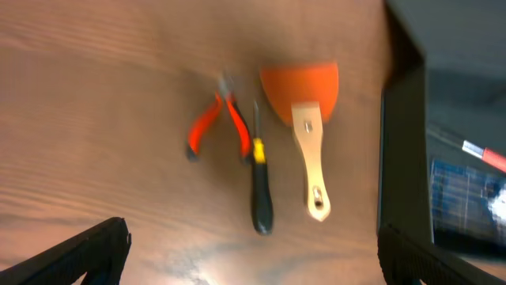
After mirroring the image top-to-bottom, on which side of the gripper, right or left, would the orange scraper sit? right
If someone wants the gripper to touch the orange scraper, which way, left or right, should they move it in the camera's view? right
